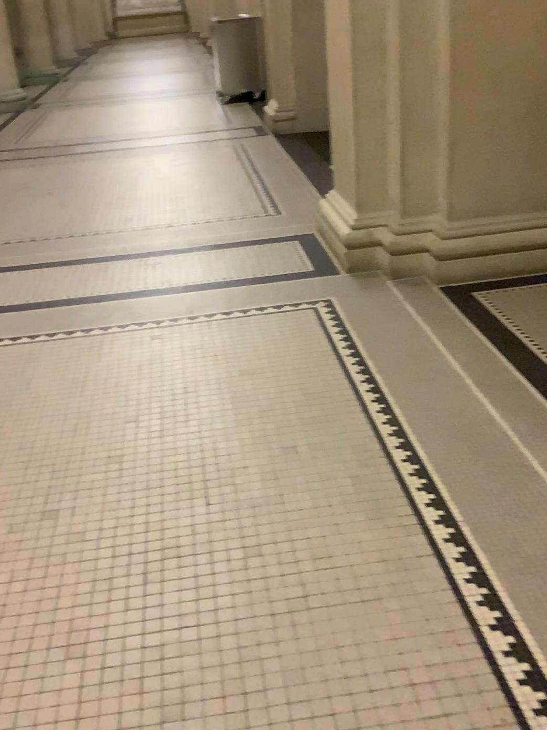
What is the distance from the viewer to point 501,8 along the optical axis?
3551mm

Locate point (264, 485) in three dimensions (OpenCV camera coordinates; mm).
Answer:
(-26, 356, 2503)

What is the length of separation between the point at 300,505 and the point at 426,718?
80 cm

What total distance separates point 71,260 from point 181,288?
0.92 meters

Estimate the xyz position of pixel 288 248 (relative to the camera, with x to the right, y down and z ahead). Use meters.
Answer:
(0.08, -0.64, 4.63)

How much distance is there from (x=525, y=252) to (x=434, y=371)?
1180mm

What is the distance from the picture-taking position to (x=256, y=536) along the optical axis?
7.47 feet

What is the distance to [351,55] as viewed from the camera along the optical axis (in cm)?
413

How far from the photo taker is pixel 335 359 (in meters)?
3.27

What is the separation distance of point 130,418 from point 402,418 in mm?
943

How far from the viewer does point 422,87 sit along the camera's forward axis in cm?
380

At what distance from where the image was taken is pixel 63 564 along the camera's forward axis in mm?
2227

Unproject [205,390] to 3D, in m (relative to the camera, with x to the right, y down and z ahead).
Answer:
(-0.25, 0.09, 3.11)

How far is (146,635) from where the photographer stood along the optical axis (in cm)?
196

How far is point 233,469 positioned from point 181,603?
610 mm

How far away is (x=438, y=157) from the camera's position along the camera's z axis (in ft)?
12.7

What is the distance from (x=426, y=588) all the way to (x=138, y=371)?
65.0 inches

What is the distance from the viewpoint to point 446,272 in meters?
3.97
